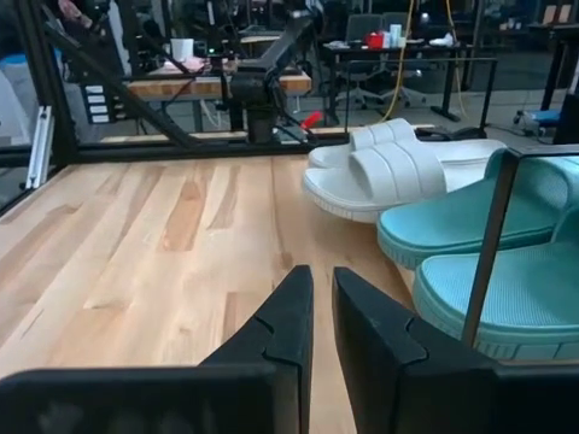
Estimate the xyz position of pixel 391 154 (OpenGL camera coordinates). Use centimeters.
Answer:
(10.7, 6.5, -41.3)

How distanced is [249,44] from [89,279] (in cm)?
177.7

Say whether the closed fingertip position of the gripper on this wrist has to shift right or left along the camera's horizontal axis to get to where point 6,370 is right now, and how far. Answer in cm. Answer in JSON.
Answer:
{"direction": "left", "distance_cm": 22.6}

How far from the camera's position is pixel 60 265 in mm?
426

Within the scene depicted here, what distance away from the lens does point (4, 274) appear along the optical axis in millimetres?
415

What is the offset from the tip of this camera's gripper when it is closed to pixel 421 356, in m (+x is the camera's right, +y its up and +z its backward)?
(0.009, -0.004, 0.048)

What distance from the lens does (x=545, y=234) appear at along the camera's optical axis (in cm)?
30.8

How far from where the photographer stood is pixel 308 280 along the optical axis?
0.095 metres

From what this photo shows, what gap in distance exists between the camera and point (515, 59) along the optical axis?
4545mm

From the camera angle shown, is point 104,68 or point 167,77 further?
point 167,77

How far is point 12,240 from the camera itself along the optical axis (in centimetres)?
47.8

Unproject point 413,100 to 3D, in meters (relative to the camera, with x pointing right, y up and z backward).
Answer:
(1.577, 1.484, -4.975)

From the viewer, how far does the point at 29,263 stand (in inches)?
17.04

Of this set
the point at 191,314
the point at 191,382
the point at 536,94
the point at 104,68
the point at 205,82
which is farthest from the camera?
the point at 536,94

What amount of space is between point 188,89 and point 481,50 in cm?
420.2

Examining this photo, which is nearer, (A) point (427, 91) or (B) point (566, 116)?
(B) point (566, 116)

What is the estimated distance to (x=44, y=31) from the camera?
24.75 inches

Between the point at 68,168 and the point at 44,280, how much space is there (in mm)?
377

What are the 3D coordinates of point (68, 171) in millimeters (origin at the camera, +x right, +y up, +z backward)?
(-394, 80, -699)

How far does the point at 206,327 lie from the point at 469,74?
5.276 m

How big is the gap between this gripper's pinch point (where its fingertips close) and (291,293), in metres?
0.025

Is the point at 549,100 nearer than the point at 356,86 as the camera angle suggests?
Yes

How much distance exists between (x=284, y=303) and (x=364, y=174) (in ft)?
1.142

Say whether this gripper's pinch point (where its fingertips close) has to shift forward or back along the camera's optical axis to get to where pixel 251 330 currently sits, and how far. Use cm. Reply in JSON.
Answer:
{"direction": "back", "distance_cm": 3.9}

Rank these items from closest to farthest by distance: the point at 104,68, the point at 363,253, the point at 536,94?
the point at 363,253
the point at 104,68
the point at 536,94

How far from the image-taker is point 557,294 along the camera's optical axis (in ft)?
0.829

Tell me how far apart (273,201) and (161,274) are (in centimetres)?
20.6
